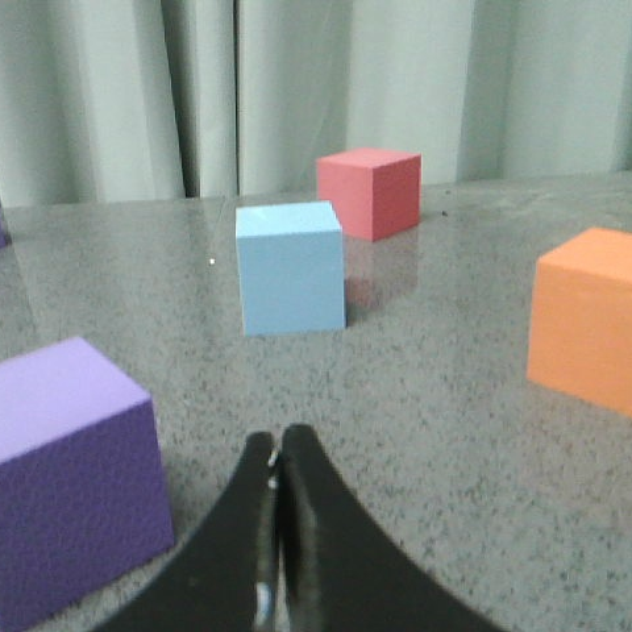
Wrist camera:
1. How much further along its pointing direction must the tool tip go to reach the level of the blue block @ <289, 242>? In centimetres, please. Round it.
About 25 centimetres along the axis.
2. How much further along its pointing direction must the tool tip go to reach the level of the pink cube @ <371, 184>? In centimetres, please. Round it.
About 41 centimetres along the axis.
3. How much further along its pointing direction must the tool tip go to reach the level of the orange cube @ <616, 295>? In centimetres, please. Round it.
About 16 centimetres along the axis.
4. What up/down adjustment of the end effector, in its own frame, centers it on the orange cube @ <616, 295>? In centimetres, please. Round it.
Move the gripper 2 centimetres down.
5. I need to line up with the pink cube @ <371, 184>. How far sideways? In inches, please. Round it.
Around 3 inches to the right.
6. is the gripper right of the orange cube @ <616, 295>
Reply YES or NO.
NO
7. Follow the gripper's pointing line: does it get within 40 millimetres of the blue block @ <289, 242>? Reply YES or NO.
YES
